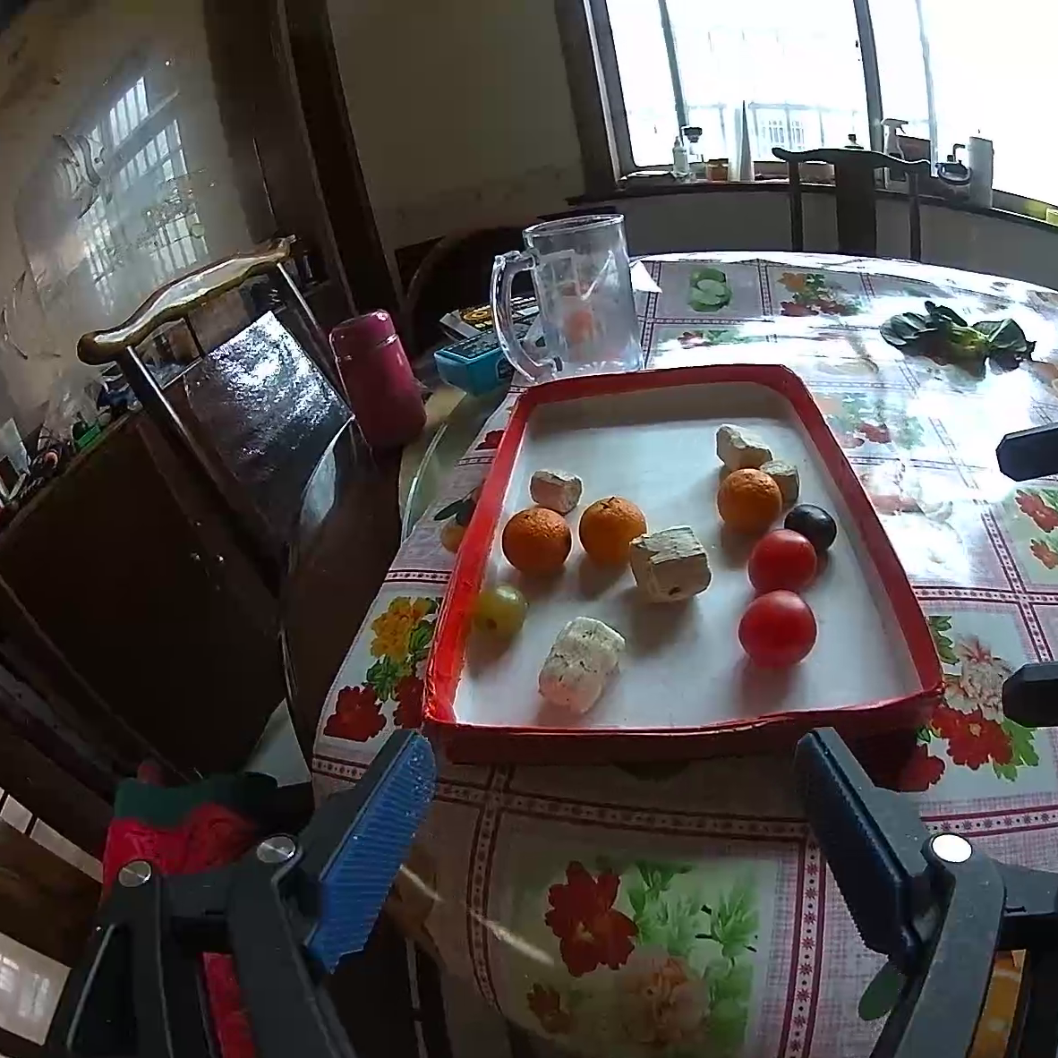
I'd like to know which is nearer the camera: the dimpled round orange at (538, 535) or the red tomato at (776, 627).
red tomato
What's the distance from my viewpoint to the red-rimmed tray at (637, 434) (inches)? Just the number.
15.1
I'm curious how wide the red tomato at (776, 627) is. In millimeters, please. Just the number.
32
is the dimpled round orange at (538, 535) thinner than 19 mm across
no
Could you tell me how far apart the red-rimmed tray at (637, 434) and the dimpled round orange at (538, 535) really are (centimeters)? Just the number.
14.4
